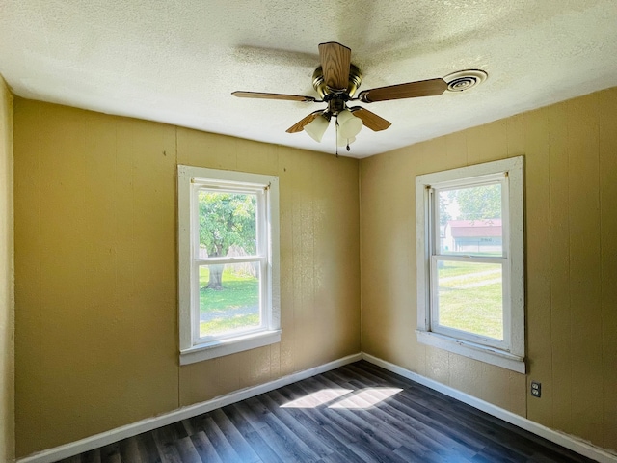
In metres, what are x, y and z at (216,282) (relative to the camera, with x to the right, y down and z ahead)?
(-0.84, 0.46, 2.79)

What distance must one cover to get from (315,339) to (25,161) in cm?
288

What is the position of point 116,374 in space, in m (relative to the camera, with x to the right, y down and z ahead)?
(-1.44, 1.07, 2.28)

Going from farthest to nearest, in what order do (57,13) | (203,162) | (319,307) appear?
(319,307)
(203,162)
(57,13)

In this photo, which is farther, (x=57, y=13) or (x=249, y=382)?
(x=249, y=382)

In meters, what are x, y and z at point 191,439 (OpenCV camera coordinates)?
(-0.87, 1.55, 2.28)

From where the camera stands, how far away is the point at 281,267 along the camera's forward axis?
3111 millimetres

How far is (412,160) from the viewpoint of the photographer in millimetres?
3162

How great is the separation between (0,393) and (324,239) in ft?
8.88

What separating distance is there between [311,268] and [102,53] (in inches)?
97.3

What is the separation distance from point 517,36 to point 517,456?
2537 mm

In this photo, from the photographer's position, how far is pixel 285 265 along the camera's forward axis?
10.3ft

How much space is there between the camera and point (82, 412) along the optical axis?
7.10 ft

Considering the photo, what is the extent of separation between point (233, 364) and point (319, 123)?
225 centimetres

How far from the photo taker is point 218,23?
51.9 inches

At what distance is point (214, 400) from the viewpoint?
2678 mm

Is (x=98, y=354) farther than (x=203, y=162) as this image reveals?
No

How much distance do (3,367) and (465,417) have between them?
3228 millimetres

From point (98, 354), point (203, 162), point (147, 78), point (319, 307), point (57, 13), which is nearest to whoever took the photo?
point (57, 13)

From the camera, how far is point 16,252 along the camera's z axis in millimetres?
1968

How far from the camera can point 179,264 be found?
99.7 inches

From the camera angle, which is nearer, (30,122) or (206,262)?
(30,122)

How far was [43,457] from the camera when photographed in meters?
2.04
